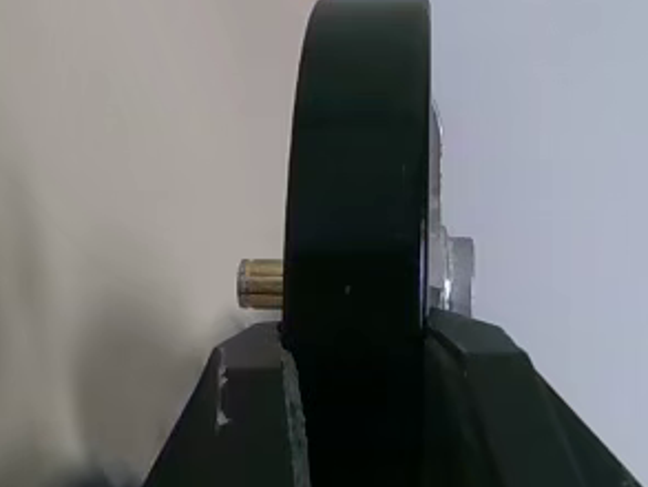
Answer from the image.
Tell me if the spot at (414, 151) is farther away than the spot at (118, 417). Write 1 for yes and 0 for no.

0

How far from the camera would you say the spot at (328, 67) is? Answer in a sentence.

The spot at (328, 67) sits 0.099 m from the camera.

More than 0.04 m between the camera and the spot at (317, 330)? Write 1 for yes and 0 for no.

1

